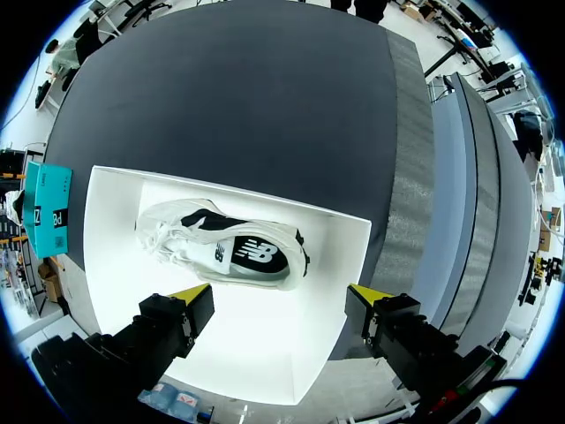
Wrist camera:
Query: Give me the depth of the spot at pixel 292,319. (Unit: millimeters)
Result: 313 millimeters
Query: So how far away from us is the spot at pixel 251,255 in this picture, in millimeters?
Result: 267 millimeters
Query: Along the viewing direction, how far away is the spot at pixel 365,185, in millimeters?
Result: 308 millimeters
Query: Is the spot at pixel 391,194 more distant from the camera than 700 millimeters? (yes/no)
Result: no
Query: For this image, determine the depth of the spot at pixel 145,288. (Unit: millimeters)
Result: 306 millimeters
